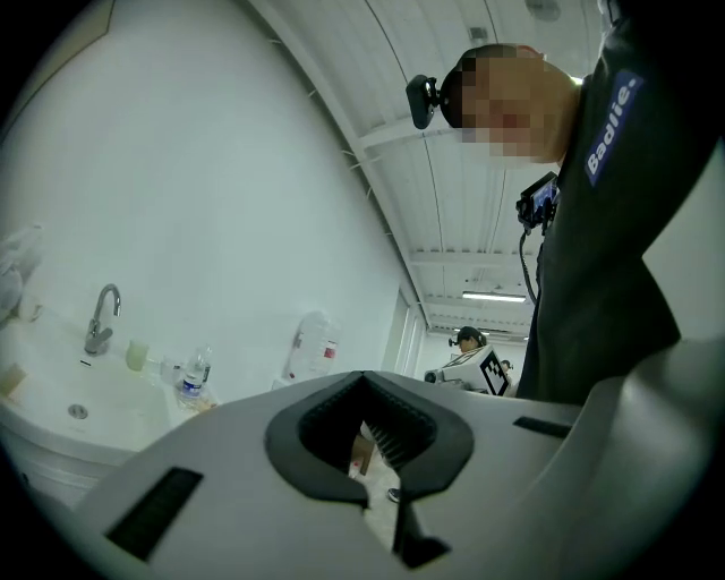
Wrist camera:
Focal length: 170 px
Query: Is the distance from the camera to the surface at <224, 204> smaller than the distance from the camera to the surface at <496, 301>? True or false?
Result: true
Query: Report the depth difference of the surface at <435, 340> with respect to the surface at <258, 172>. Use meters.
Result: 3.61
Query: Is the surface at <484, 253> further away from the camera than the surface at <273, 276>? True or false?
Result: true
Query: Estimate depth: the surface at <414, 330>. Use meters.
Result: 3.91
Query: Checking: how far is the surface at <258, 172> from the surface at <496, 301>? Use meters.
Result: 4.25
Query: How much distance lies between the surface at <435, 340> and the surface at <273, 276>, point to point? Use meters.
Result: 4.49
